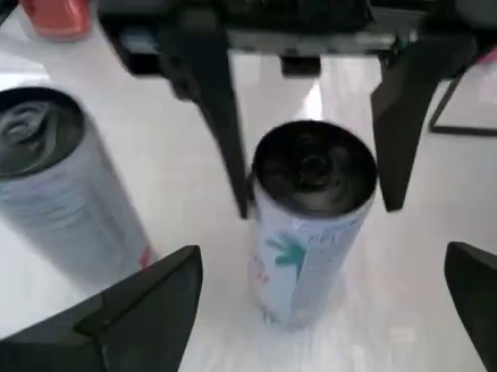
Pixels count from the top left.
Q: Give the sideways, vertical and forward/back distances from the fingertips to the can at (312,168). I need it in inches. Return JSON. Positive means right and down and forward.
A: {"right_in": -0.1, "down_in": -0.6, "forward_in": 2.1}
